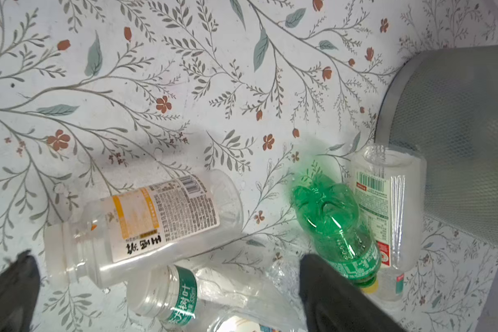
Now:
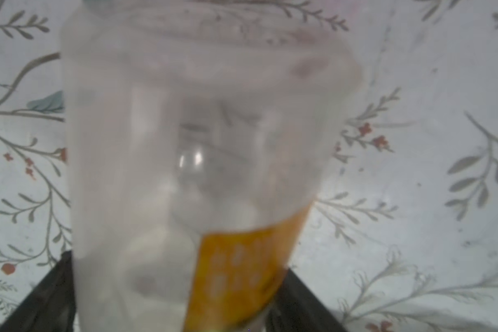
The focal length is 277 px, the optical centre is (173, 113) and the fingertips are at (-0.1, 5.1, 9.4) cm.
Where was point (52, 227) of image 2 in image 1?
[19, 193]
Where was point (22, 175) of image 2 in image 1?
[12, 153]
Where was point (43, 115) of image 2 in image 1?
[45, 116]
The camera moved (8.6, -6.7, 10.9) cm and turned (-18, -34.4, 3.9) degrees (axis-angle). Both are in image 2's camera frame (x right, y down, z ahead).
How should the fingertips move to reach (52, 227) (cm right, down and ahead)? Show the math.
Match in image 1: (19, 193)
Lens distortion: small
Without the rotation = (19, 193) rotated by (18, 34.4, -3.9) degrees = (204, 101)
Parallax in x = 204 − 52 = 152 px
Pixels from centre = 204 − 173 = 31 px
Depth = (focal length × move right − pixels from centre × move ahead) ÷ parallax = (277 × 8.6 − 31 × 10.9) ÷ 152 = (2382.2 − 337.9) ÷ 152 = 2044.3 ÷ 152 = 13.4 cm
Right of the camera ≈ -5.8 cm
Down from the camera ≈ 5.1 cm
From the fingertips = (right, down, depth) − fingertips = (-5.8, 5.1, 13.4) − (-0.1, 5.1, 9.4) = (-5.7, 0.0, 4.0) cm
Between the fingers? no
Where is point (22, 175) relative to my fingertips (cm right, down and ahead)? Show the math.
Match in image 1: (12, 153)
Lens distortion: small
Without the rotation = (12, 153) rotated by (18, 34.4, -3.9) degrees = (194, 67)
Parallax in x = 194 − 22 = 172 px
Pixels from centre = 194 − 173 = 21 px
Depth = (focal length × move right − pixels from centre × move ahead) ÷ parallax = (277 × 8.6 − 21 × 10.9) ÷ 172 = (2382.2 − 228.9) ÷ 172 = 2153.3 ÷ 172 = 12.5 cm
Right of the camera ≈ -6.8 cm
Down from the camera ≈ 2.6 cm
From the fingertips = (right, down, depth) − fingertips = (-6.8, 2.6, 12.5) − (-0.1, 5.1, 9.4) = (-6.7, -2.5, 3.1) cm
Between the fingers? no
